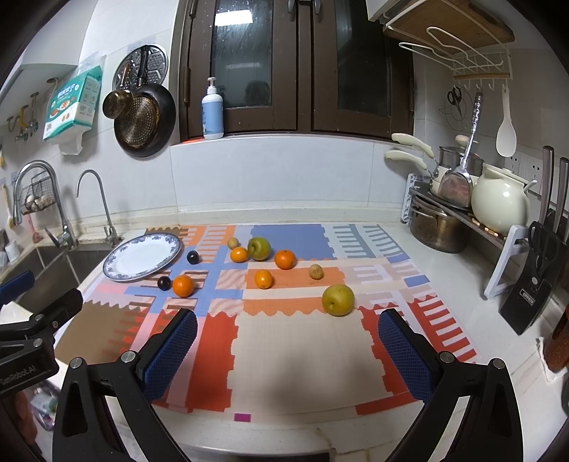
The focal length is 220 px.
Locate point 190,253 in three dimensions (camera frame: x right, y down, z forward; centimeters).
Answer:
(-20.4, 1.9, 43.1)

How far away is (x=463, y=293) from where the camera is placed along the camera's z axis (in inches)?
13.14

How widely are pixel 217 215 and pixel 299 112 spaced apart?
0.389 meters

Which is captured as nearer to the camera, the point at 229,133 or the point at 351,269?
the point at 351,269

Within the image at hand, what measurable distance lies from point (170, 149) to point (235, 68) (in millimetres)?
312

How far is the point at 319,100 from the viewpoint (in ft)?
1.765

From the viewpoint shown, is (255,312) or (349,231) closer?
(255,312)

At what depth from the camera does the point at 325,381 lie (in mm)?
220

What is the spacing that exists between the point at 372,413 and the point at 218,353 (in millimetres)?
204

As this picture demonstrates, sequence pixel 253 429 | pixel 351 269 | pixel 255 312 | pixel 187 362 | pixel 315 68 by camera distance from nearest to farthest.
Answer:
pixel 253 429
pixel 187 362
pixel 255 312
pixel 351 269
pixel 315 68

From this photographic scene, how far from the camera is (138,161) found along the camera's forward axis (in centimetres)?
52.0

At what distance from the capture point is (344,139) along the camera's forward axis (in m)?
0.540

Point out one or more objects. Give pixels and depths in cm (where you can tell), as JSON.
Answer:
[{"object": "patterned mat", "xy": [298, 341], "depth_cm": 27.5}, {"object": "cream kettle", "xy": [498, 202]}, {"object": "knife block", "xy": [532, 288]}]

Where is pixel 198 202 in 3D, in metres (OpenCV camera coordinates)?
(-0.263, -0.124, 0.603)

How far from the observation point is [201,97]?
20.01 inches

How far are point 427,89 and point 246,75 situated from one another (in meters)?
0.559

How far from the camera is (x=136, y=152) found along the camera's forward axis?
1.583ft

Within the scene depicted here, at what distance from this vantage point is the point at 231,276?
1.318ft
